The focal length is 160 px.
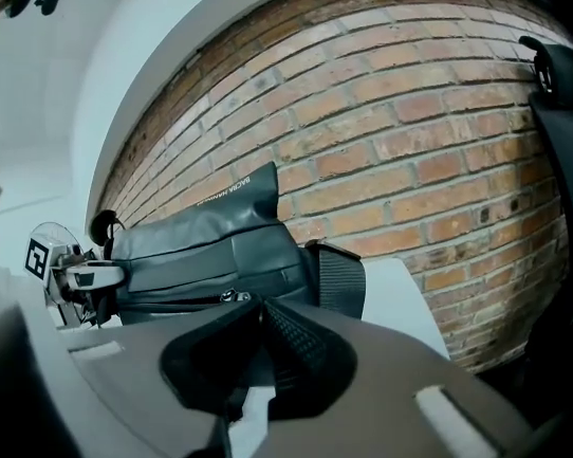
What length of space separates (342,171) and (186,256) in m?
0.29

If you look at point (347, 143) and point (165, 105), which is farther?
point (165, 105)

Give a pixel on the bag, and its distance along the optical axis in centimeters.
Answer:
[192,245], 15.2 centimeters

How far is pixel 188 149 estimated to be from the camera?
0.39 metres

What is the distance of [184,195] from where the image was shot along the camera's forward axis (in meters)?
0.45

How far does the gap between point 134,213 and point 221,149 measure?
0.69m

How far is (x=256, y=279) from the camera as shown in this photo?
13.1cm

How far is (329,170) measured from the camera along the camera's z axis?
0.30m

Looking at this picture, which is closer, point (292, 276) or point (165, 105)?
point (292, 276)

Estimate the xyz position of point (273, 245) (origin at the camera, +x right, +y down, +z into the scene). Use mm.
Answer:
(-11, 14, 134)

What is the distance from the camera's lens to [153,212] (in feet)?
1.77

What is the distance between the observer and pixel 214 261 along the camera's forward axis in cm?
13.9

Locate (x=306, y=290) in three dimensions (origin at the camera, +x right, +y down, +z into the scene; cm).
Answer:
(1.7, 5.1, 12.9)

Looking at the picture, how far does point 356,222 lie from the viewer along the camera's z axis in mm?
312

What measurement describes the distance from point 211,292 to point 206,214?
82 millimetres

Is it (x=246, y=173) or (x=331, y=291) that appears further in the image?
(x=246, y=173)

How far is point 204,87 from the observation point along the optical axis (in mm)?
317

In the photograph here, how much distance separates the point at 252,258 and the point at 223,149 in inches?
13.52
